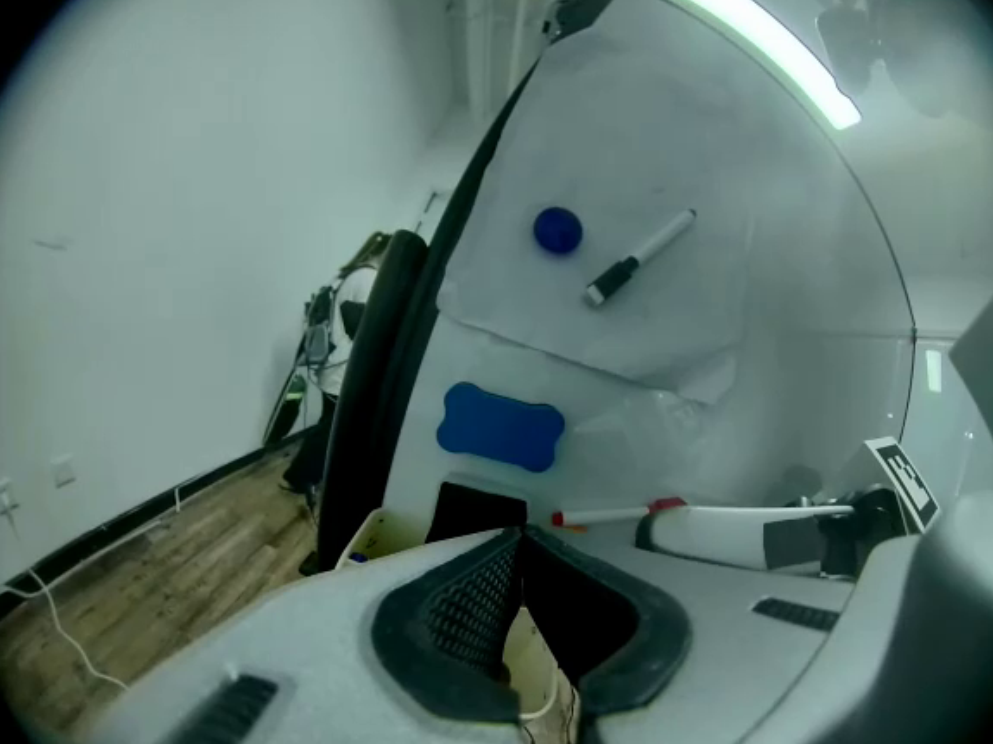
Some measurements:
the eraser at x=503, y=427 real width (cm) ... 4
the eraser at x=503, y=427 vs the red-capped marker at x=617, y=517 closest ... eraser
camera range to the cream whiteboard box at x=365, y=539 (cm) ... 14
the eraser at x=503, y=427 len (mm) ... 67
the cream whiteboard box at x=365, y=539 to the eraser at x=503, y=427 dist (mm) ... 114
